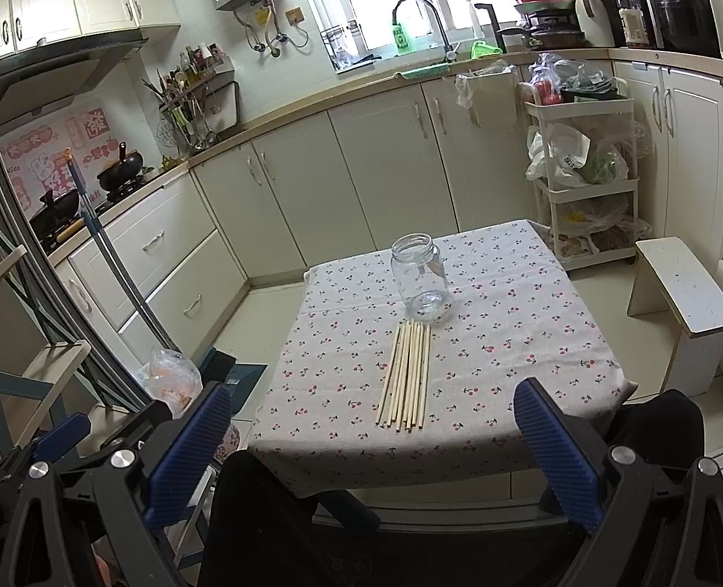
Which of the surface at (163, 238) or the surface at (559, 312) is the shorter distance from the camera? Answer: surface at (559, 312)
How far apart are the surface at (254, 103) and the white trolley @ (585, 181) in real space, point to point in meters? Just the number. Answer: 1.73
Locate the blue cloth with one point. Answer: No blue cloth in view
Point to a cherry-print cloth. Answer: (512, 317)
